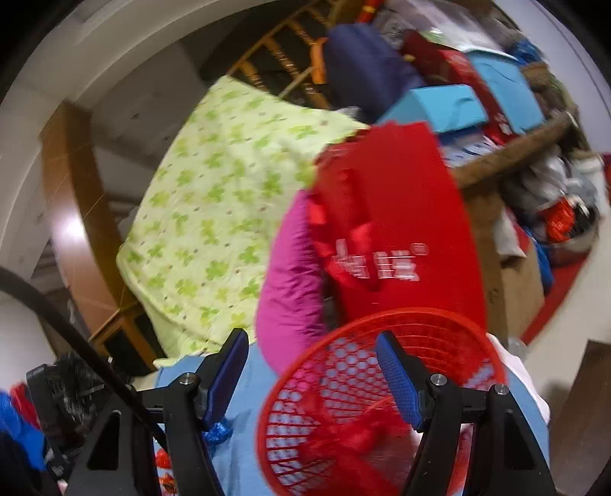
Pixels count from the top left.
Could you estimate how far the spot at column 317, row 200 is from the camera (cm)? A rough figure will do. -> It's 41 cm away.
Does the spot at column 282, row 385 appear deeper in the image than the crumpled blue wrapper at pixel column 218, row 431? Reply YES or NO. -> NO
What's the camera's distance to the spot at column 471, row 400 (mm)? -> 67 mm.
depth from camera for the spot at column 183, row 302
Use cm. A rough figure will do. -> Depth: 107 cm.
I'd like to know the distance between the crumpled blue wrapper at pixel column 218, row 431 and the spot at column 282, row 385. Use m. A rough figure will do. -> Around 0.26 m, point to point.
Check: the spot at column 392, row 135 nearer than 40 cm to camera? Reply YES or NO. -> YES
